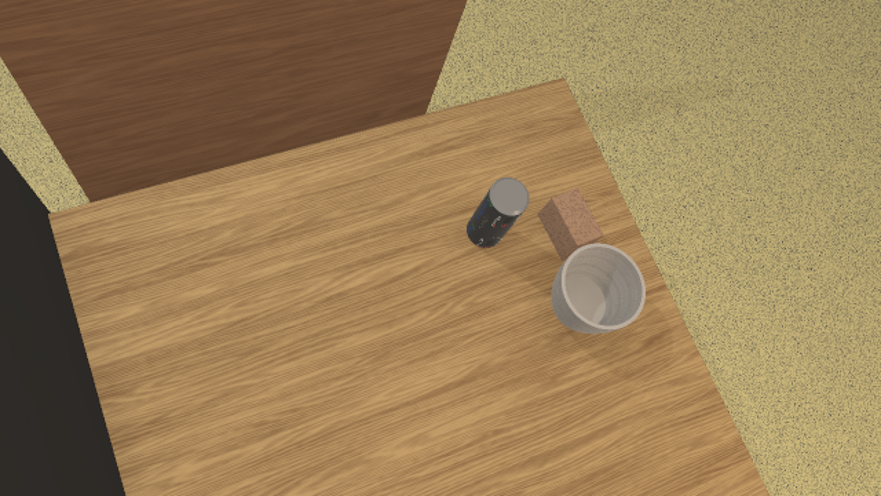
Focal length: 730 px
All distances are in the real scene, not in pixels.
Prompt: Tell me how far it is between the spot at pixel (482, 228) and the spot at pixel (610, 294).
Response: around 8.5 in

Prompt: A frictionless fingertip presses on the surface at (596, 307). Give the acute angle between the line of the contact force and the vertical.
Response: around 1°

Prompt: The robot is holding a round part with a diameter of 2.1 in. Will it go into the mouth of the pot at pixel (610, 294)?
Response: yes

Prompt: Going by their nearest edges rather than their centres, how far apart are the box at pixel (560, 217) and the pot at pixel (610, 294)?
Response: around 0.3 in

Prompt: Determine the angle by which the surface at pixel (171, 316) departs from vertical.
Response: around 90°

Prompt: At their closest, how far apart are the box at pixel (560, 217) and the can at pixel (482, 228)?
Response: around 2.5 in

